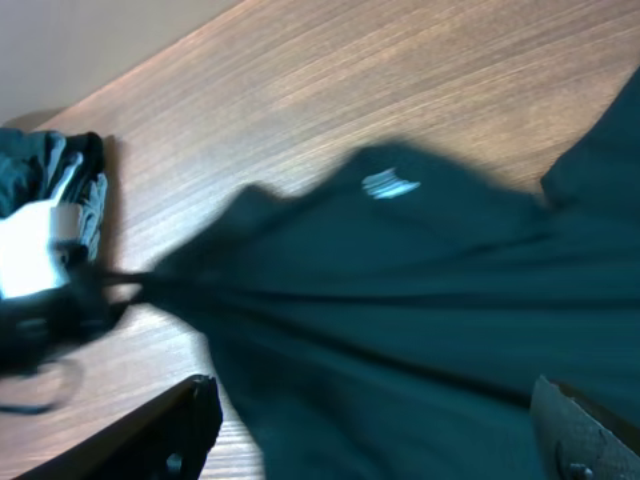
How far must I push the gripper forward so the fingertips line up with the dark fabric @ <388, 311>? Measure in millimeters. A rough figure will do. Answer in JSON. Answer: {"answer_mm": 264}
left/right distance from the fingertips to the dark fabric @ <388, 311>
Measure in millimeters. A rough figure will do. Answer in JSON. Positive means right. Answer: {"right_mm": 11}
